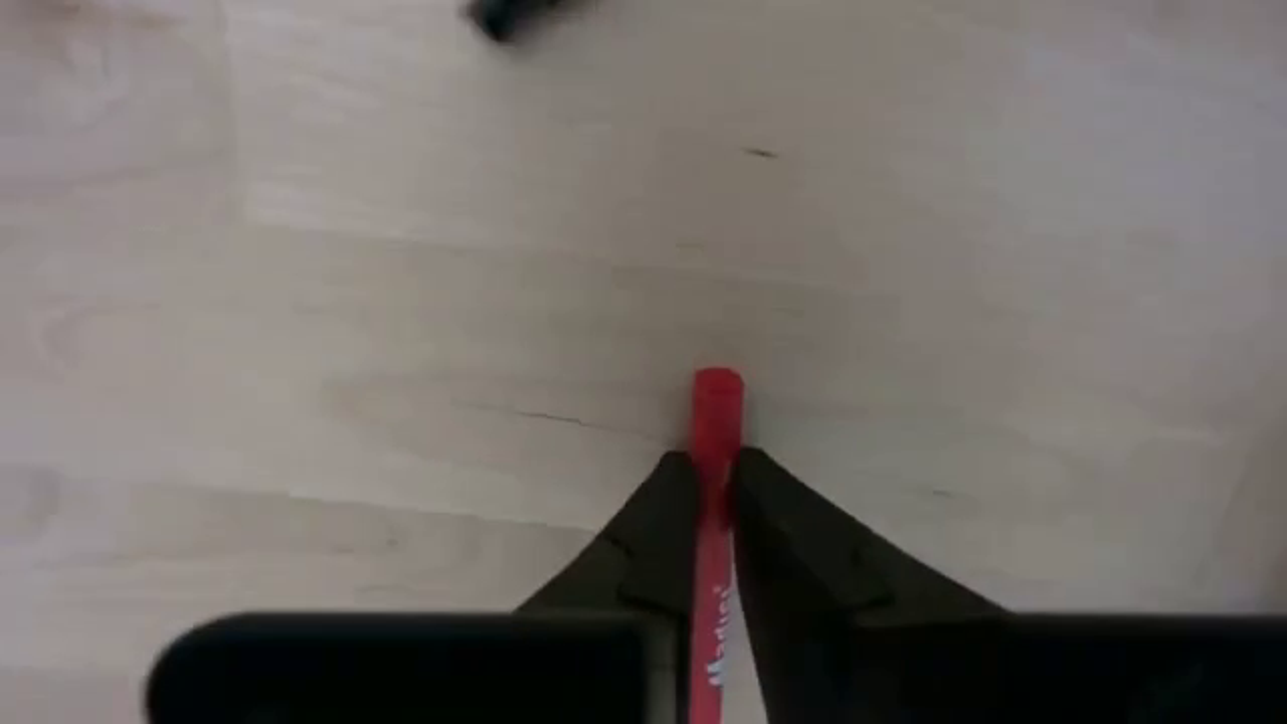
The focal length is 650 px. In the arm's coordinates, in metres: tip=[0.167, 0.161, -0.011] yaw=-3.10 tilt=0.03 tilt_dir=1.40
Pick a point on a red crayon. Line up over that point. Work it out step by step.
Red crayon: pixel (714, 431)
Spot straight below the gripper: (709, 475)
Gap right in the picture ≈ 0.000 m
Gap up in the picture ≈ 0.010 m
Picture right, in the arm's axes = (cos(yaw), sin(yaw)) = (cos(-3.10), sin(-3.10)) = (-0.999, -0.042)
Picture up, in the arm's axes = (-sin(yaw), cos(yaw)) = (0.042, -0.999)
Move = gap right * picture right + gap up * picture up = 0.000 * (-0.999, -0.042) + 0.010 * (0.042, -0.999) = (0.000, -0.010) m
Target = tip + move = (0.167, 0.161) + (0.000, -0.010) = (0.167, 0.151) m
Length of the move = sqrt(0.000^2 + (-0.010)^2) = 0.010 m
Already lined up (within 0.02 m)? 0.010 < 0.02, so yes
